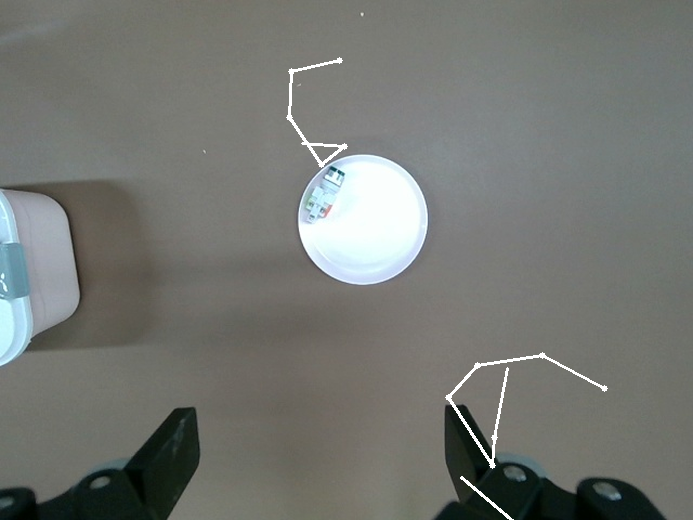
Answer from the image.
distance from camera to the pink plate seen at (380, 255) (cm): 62
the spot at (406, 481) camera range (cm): 67
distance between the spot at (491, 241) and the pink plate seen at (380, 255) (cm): 16
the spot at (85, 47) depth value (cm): 60
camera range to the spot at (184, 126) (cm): 61
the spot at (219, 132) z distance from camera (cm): 61
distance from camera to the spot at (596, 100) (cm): 58
